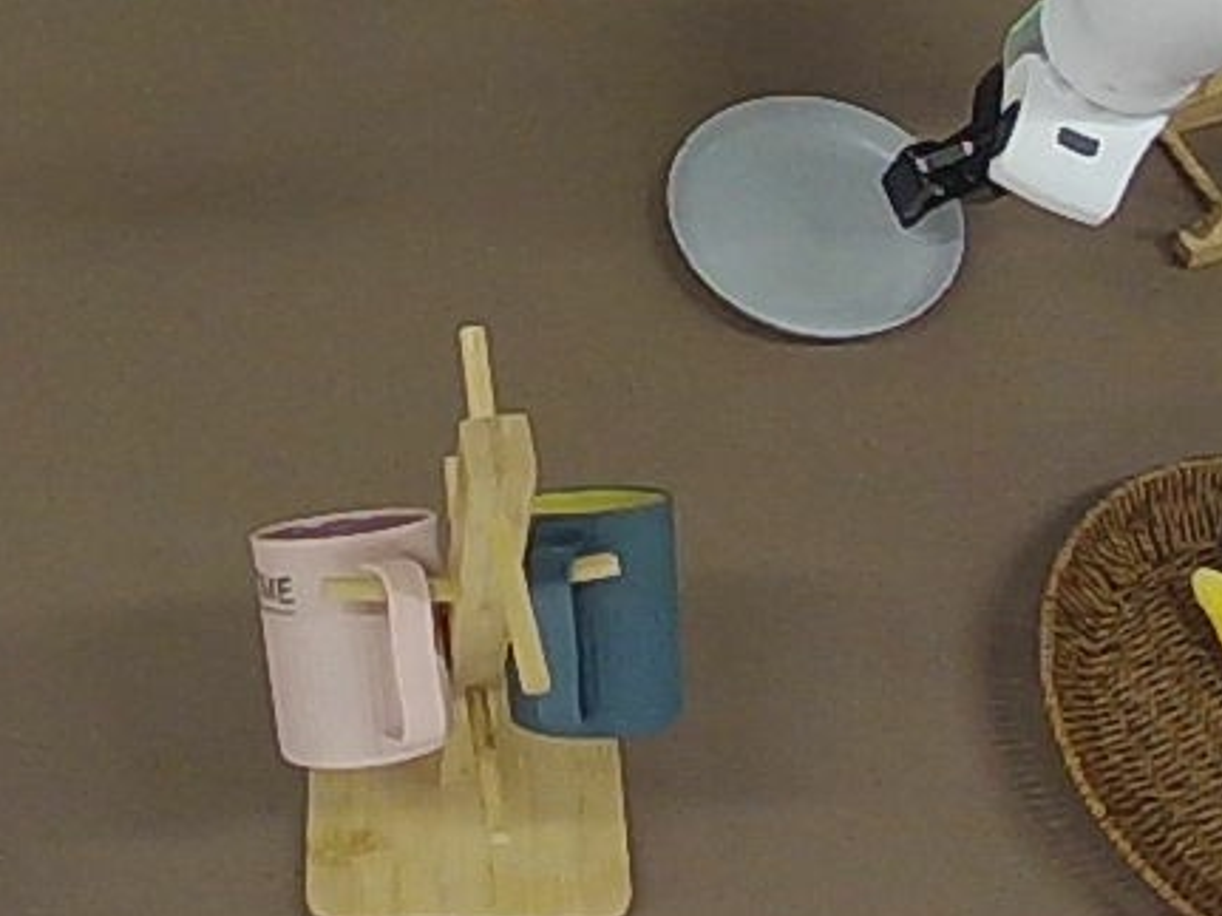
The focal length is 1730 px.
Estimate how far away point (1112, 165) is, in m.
0.901
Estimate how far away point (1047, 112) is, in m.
0.904
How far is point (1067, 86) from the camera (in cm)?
89.8
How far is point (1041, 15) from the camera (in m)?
0.910
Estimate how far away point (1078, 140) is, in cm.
90.0
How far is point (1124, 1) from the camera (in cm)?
83.1
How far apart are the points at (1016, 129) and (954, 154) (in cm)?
10.3
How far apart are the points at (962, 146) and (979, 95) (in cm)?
3.6
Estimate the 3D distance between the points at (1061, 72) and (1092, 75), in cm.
1.8
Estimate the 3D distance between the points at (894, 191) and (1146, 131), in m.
0.176
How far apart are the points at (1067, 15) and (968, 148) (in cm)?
13.8
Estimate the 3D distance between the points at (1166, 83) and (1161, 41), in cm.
4.5
